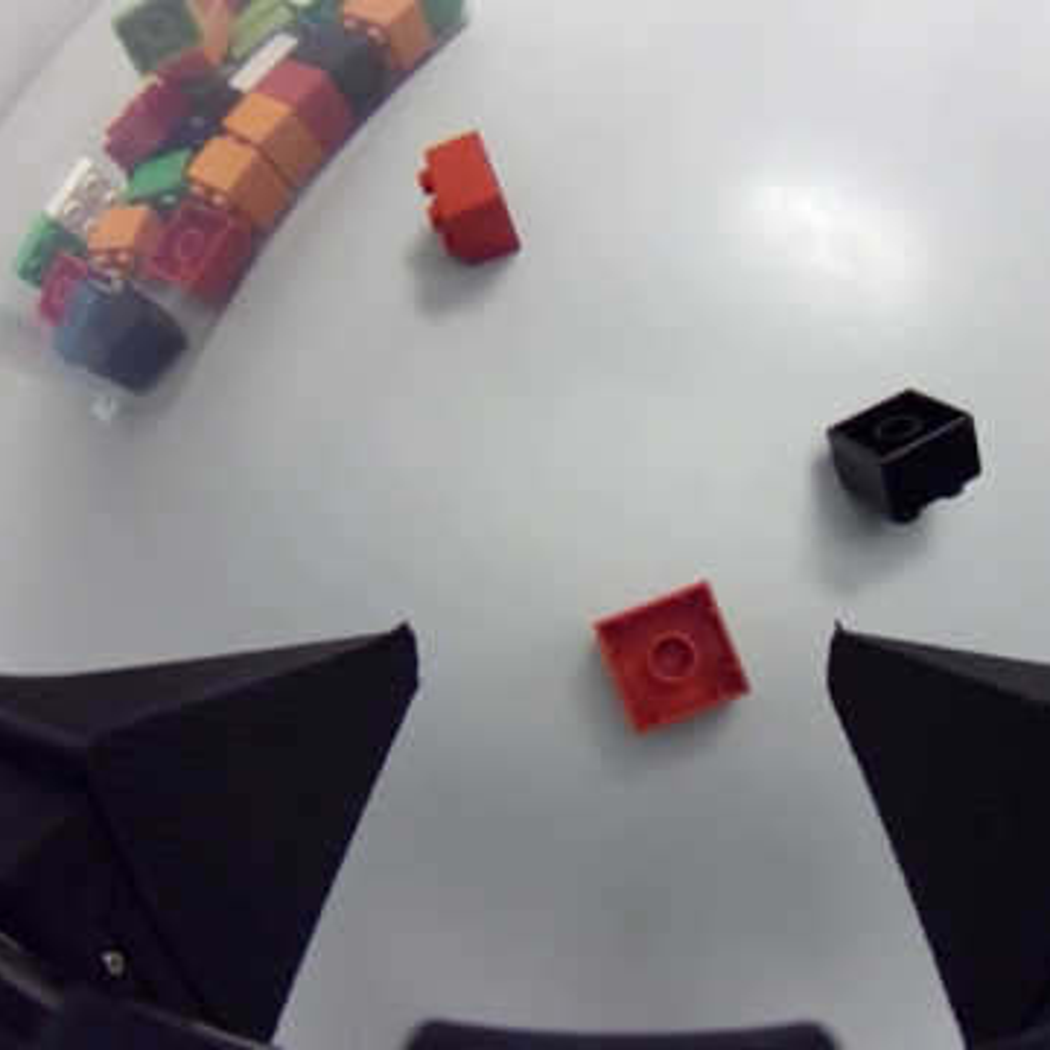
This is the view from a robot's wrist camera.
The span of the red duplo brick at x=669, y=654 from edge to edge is 1.3 inches.
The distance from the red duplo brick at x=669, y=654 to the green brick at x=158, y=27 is 9.1 inches.
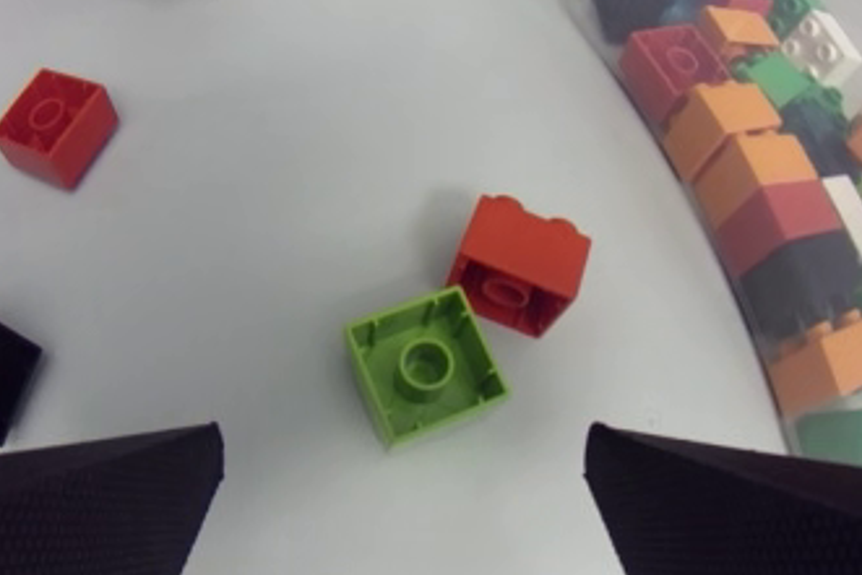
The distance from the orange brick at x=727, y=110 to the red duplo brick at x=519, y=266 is 3.6 inches.
